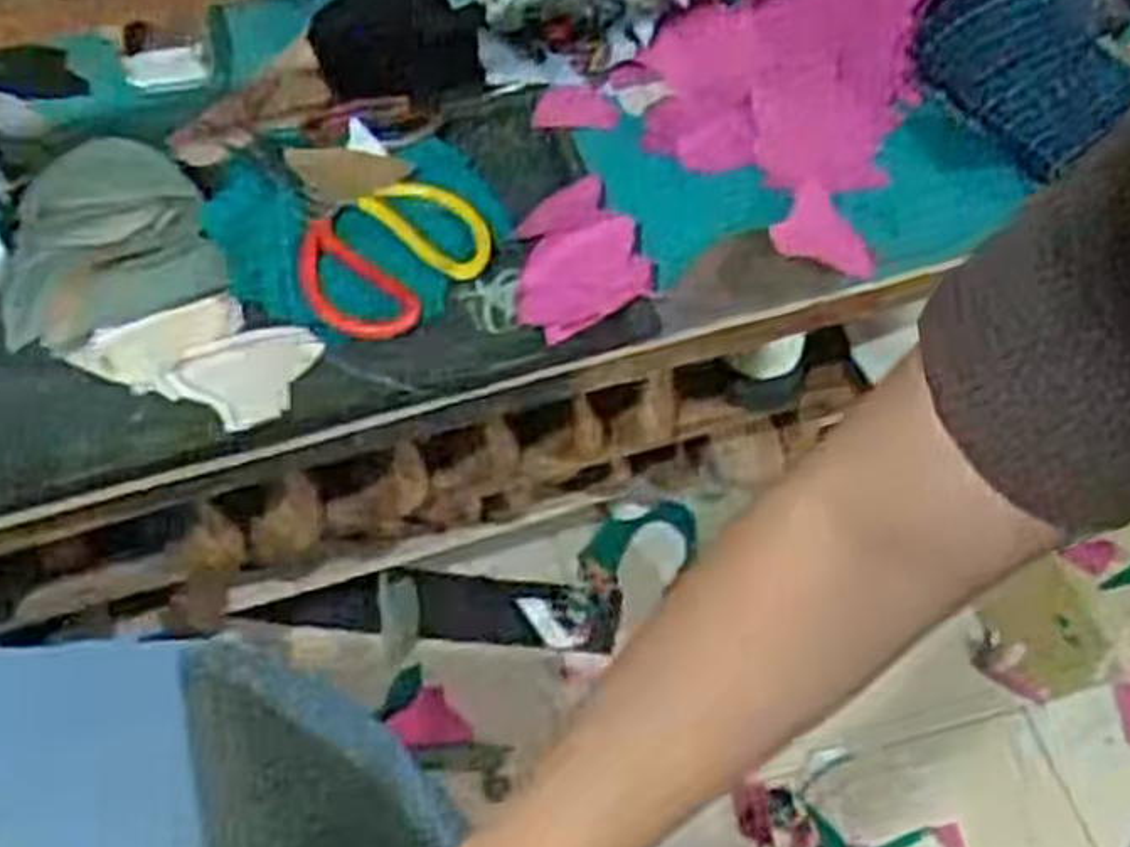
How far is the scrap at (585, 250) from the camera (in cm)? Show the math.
Edge pixels: (517, 321), (645, 255)
Actual size ≈ 9.4 cm
Size in pixels = sqrt((645 - 517)^2 + (321 - 255)^2) = 144 px
Focal length ≈ 1310 px
Depth = focal length * actual size / size in pixels = 1310 * 9.4 / 144 = 85.5 cm
